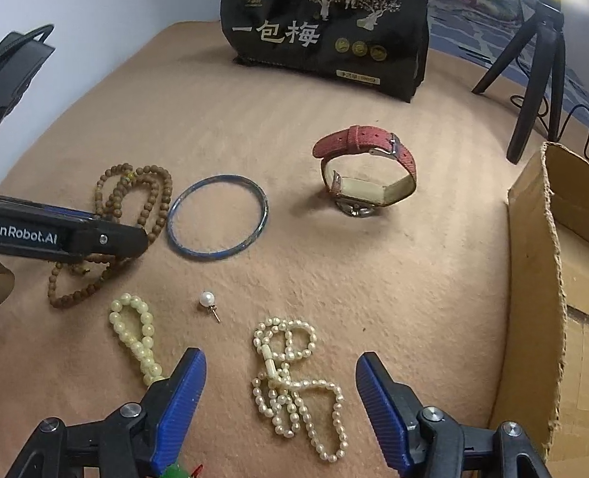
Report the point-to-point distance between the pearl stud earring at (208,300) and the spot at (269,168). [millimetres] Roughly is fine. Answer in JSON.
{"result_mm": 110}
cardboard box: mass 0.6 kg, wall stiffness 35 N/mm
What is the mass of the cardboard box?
0.6 kg
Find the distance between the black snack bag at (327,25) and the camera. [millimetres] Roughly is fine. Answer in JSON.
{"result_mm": 248}
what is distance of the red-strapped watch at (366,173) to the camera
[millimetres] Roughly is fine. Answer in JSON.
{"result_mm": 208}
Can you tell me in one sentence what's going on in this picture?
Several pieces of jewelry and a wristwatch are spread out on a brown surface in front of a robot gripper, with a cardboard box on the right and a black bag at the back.
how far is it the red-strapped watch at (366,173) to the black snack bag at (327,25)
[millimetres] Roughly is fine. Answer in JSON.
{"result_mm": 182}
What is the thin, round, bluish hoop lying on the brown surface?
A bangle
